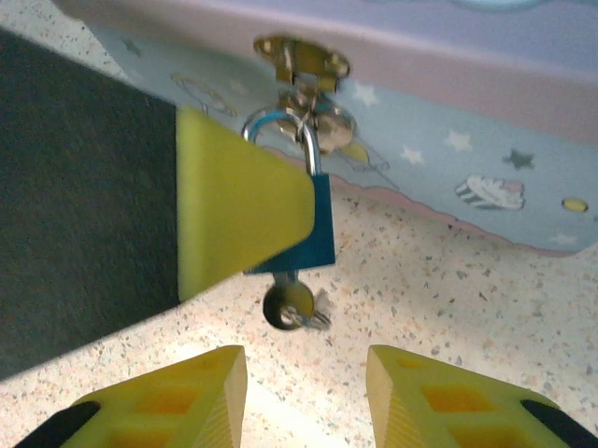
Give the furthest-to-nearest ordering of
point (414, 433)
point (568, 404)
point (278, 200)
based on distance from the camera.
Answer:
1. point (568, 404)
2. point (278, 200)
3. point (414, 433)

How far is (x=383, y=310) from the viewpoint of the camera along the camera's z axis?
6.39 inches

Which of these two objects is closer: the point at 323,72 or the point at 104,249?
the point at 104,249

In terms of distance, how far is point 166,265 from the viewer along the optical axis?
0.209 feet

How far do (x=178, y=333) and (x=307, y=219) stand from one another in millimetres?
133

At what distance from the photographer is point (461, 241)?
15.6 centimetres

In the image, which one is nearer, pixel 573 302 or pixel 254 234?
pixel 254 234

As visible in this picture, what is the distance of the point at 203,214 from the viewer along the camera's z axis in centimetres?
6.5

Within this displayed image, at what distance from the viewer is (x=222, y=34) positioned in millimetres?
86

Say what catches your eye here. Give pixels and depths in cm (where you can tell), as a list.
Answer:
- brass hasp (301,58): 8.3 cm
- pale blue cartoon-printed tin box (448,149)

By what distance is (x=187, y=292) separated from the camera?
0.212 feet

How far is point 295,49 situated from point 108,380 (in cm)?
20.1

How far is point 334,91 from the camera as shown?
90mm

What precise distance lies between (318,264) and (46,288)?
0.058m

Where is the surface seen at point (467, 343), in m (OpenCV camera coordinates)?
(0.070, 0.048, 0.152)

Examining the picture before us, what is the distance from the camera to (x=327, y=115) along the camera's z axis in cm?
9.5

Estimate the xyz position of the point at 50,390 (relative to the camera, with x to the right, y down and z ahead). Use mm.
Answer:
(-145, 95, 211)

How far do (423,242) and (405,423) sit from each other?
0.354 ft
